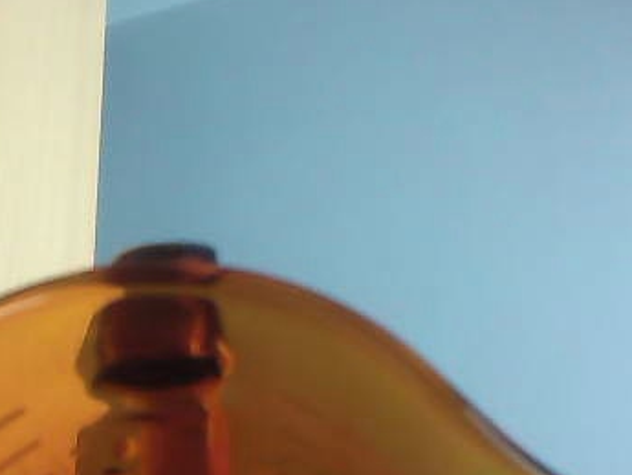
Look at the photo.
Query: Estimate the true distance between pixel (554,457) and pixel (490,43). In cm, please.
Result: Pixel (554,457) and pixel (490,43) are 108.3 cm apart.
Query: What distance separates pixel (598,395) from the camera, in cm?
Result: The z-distance from the camera to pixel (598,395) is 171.7 cm.
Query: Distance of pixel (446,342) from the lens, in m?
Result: From where the picture was taken, pixel (446,342) is about 1.846 m away.
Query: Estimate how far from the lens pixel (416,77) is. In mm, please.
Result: The depth of pixel (416,77) is 2225 mm.
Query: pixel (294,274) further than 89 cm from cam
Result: yes
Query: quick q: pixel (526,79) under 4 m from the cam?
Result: yes
